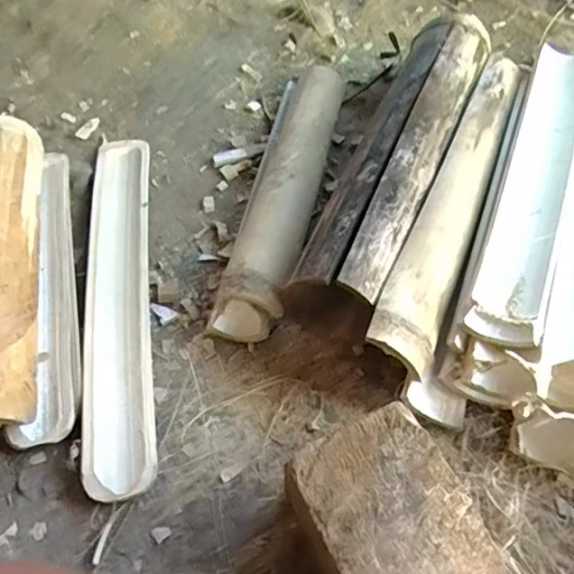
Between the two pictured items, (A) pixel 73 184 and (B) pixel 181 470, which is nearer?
(B) pixel 181 470

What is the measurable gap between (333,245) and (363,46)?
0.500 m

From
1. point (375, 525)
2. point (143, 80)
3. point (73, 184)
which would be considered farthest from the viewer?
point (143, 80)

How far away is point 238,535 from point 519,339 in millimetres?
299

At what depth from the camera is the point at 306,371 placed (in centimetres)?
57.9

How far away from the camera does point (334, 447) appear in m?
0.432

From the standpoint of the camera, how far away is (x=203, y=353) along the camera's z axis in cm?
60.5

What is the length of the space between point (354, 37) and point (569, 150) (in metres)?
0.412

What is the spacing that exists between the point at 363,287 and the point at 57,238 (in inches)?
14.61

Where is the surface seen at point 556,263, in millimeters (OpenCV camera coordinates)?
(263, -22, 566)

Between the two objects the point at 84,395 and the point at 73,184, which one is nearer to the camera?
the point at 84,395

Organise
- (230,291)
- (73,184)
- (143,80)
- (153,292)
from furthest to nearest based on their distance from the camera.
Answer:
1. (143,80)
2. (73,184)
3. (153,292)
4. (230,291)

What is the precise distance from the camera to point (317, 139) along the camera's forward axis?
2.487 feet

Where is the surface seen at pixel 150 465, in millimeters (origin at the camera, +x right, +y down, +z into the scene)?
(-123, 160, 520)

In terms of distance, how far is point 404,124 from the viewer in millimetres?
639

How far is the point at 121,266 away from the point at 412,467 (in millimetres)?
404

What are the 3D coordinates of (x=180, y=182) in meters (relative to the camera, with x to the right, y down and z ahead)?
(-0.143, -0.139, 0.772)

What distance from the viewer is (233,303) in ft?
1.985

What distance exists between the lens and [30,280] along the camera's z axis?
0.609 m

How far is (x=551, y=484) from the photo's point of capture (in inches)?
20.13

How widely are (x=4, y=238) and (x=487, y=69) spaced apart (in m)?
0.617

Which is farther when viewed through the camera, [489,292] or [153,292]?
[153,292]

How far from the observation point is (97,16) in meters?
0.955
